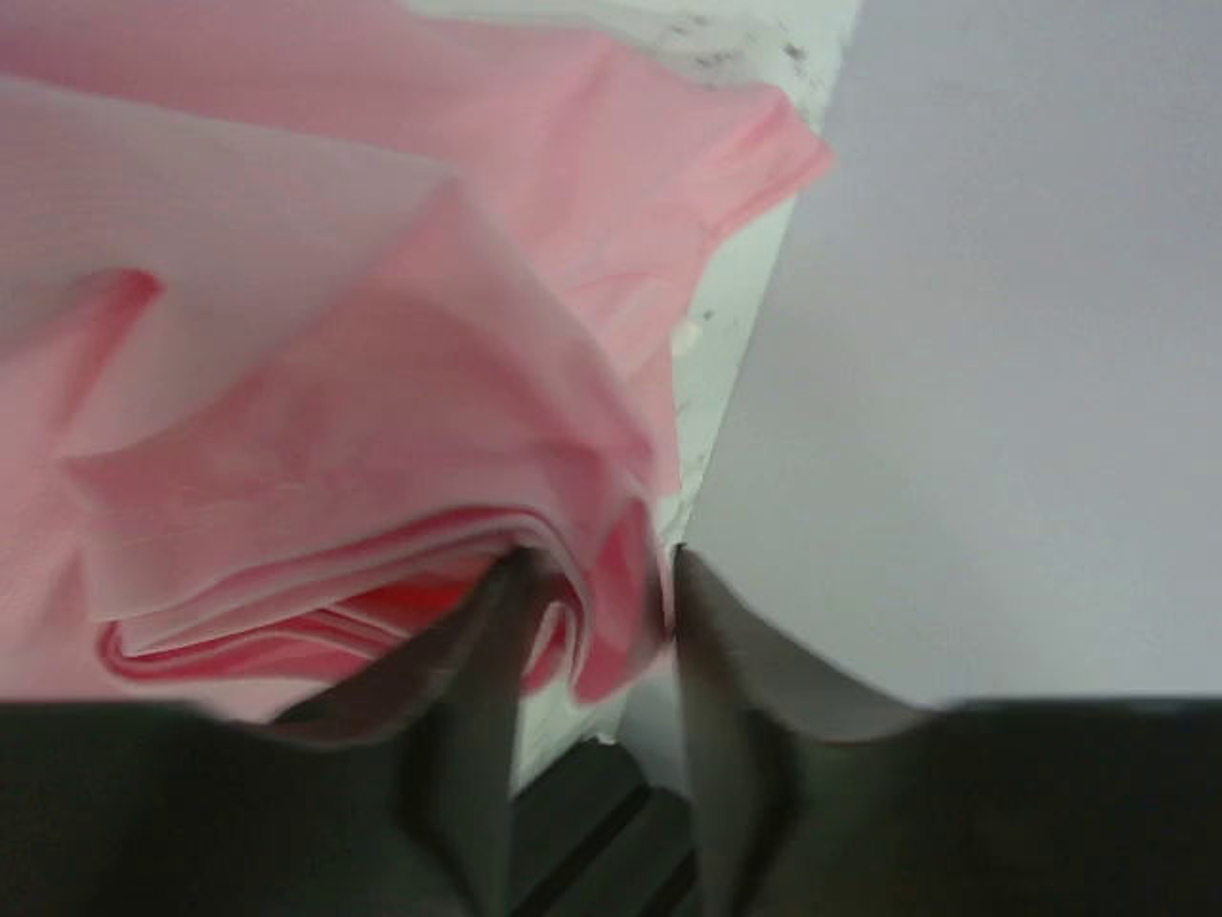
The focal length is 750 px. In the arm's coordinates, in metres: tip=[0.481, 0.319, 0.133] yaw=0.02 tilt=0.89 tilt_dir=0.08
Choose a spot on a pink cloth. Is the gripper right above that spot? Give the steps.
Pink cloth: at (294, 390)
Spot straight below the gripper: (598, 564)
Error right in the image ≈ -0.014 m
Error up in the image ≈ 0.015 m
Image right, in the arm's axes = (cos(yaw), sin(yaw)) = (cos(0.02), sin(0.02)) = (1.000, 0.020)
Image up, in the arm's axes = (-sin(yaw), cos(yaw)) = (-0.020, 1.000)
Move = error right · image right + error up · image up = -0.014 · (1.000, 0.020) + 0.015 · (-0.020, 1.000) = (-0.014, 0.015) m
New position = tip + move = (0.481, 0.319) + (-0.014, 0.015) = (0.467, 0.334) m
Distance to move = √((-0.014)² + 0.015²) = 0.021 m
Lined up (within 0.02 m)? 0.021 ≥ 0.02, so no
